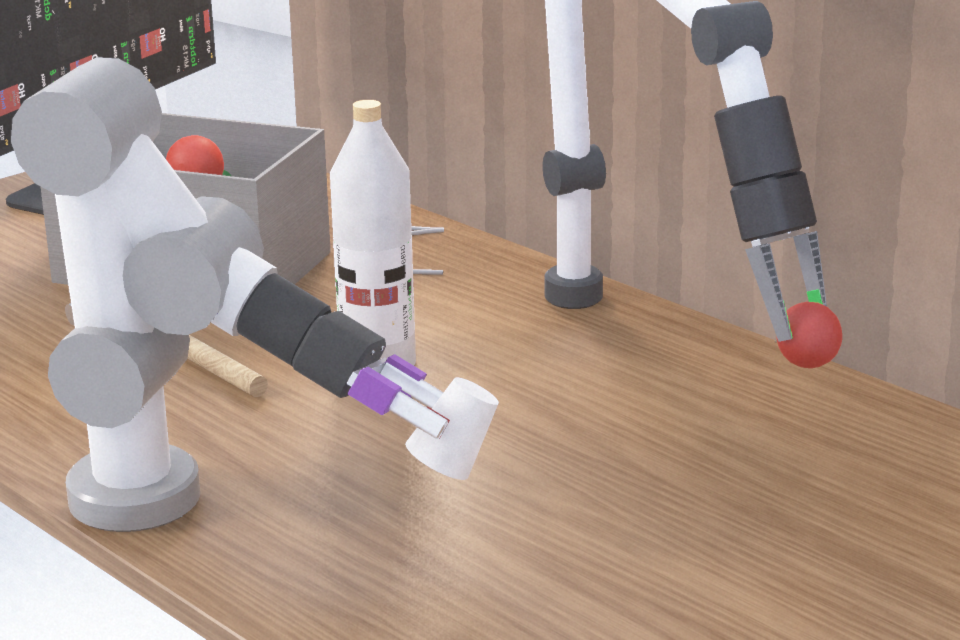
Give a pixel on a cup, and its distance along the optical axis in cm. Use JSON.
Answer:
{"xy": [459, 431], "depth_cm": 179.0}

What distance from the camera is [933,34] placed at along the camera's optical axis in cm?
223.9

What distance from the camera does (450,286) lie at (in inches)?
96.11

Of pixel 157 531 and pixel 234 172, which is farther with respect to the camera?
pixel 234 172

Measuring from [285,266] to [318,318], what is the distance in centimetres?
62.5

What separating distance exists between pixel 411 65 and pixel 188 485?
1.180 m

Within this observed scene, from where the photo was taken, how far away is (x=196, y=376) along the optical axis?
2.217 metres

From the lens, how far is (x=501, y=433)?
81.71 inches

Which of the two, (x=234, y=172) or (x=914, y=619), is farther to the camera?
(x=234, y=172)

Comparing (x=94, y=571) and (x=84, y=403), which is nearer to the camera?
(x=84, y=403)

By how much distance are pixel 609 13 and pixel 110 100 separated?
1.016 metres

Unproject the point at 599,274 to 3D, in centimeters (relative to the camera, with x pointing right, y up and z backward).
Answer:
(14.6, 5.6, -237.8)

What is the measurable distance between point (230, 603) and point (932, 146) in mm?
1027

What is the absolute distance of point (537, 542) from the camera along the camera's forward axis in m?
1.868

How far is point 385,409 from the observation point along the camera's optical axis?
1.772m

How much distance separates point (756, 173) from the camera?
183.7 centimetres

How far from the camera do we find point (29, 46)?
2.595 m

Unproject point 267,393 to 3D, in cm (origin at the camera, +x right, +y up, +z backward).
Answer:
(-23.8, -8.2, -217.3)
